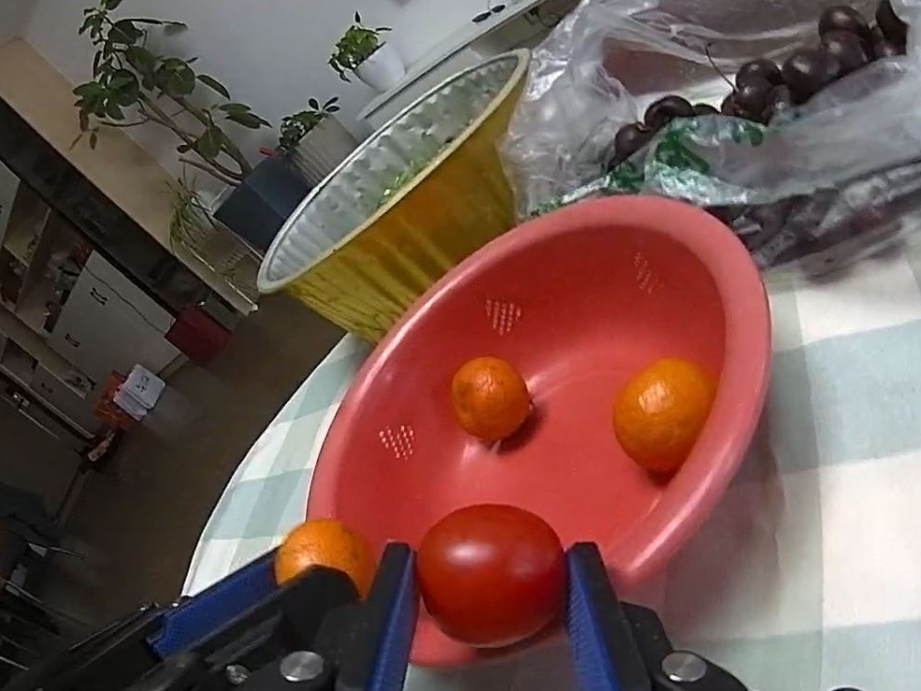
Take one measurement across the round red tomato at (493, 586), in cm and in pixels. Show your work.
True size ≈ 3.1 cm
Endpoints: (480, 504), (503, 646)
Size in pixels = √((503 − 480)² + (646 − 504)²) = 144 px
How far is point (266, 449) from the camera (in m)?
0.45
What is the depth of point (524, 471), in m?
0.25
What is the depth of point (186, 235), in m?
2.56
